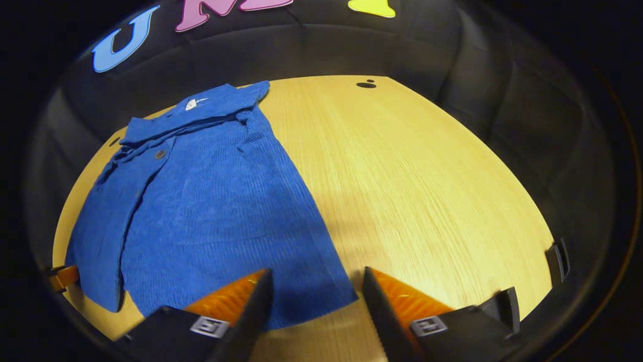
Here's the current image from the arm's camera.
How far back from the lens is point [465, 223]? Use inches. 6.6
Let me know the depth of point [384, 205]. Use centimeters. 18.8
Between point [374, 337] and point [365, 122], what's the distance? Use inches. 12.7
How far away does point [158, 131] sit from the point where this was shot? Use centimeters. 28.9
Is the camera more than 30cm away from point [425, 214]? No
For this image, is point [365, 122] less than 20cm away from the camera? No
